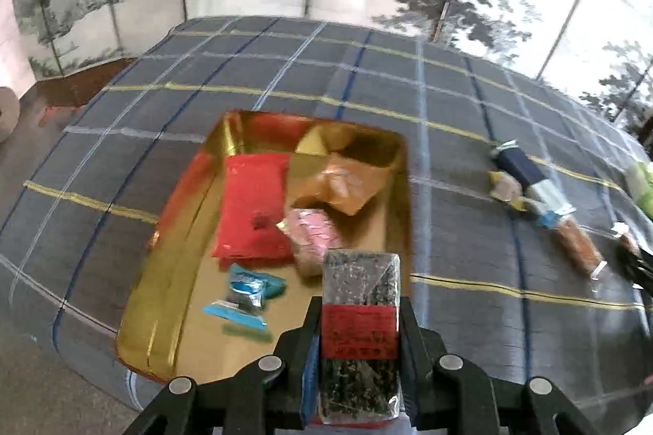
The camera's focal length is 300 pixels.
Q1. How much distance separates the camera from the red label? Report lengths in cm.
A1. Approximately 9.5 centimetres.

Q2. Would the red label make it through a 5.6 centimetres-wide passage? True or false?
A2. True.

